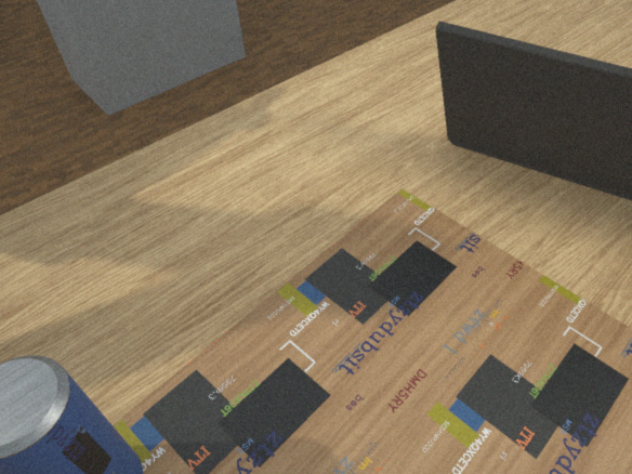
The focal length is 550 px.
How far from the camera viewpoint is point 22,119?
2.212 m

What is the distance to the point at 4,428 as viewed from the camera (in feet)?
0.916

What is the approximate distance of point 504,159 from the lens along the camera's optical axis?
574mm

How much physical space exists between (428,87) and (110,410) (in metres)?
0.492

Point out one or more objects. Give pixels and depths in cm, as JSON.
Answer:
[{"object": "can", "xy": [43, 433], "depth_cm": 28.0}]

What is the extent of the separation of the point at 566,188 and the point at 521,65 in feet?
0.615

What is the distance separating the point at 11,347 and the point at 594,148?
0.518 meters

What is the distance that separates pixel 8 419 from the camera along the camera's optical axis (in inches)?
11.10

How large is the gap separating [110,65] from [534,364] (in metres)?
2.028

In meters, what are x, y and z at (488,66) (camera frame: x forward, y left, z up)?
(0.432, -0.140, 0.138)

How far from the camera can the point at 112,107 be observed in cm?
218.6

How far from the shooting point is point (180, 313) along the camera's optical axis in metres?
0.480

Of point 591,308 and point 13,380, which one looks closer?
point 13,380

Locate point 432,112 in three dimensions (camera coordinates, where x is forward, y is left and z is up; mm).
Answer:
(640, -138, 148)

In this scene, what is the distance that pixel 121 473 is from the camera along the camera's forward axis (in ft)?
1.162

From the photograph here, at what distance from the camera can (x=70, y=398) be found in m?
0.294
